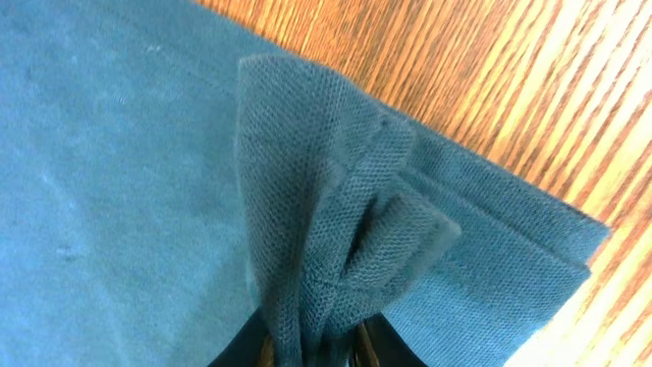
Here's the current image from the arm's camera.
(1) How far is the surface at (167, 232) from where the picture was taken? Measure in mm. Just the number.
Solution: 139
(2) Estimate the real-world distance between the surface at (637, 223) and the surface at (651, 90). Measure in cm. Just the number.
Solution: 4.0
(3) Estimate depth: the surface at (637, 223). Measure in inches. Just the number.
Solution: 4.0
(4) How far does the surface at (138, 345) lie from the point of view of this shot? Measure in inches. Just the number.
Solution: 6.1
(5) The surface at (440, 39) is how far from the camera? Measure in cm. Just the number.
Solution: 10.4
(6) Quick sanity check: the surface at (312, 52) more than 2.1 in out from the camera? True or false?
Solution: true
